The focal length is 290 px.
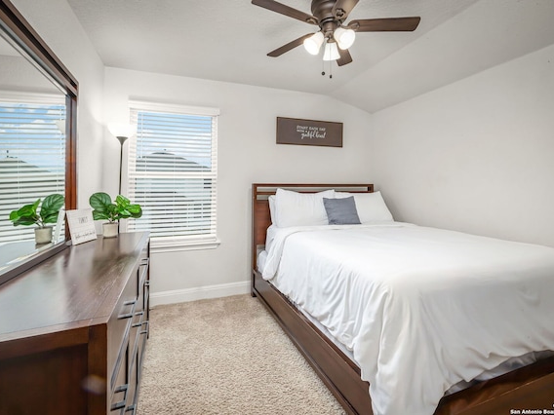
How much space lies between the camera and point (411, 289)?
127 centimetres

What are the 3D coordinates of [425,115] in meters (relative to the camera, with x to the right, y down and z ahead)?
(1.65, -1.03, 3.14)

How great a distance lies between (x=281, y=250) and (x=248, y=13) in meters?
1.84

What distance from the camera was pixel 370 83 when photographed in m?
3.16

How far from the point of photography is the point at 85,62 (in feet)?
7.29

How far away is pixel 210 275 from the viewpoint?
3239mm

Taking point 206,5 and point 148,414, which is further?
point 206,5

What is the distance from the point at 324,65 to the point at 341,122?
3.42 ft

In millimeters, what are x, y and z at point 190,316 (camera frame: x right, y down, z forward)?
(-830, 1047, 2765)

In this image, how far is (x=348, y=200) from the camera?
10.4 ft

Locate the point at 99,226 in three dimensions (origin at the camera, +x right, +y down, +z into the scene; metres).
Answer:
(-1.61, 0.17, 2.62)

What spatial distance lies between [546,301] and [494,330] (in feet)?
1.33

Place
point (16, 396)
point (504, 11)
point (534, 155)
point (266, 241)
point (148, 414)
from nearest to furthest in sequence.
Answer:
point (16, 396)
point (148, 414)
point (504, 11)
point (534, 155)
point (266, 241)

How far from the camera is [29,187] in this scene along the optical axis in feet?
4.19

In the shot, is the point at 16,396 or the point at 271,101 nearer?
the point at 16,396

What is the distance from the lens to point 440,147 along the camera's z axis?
3.00 meters

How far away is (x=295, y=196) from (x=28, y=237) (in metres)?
2.25

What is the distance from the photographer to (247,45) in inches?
95.7

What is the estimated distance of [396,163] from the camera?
141 inches

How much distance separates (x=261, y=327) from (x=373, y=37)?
261 centimetres

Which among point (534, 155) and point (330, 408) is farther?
point (534, 155)

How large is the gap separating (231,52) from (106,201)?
1646 mm

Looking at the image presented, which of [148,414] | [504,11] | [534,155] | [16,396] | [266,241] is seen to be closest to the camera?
[16,396]
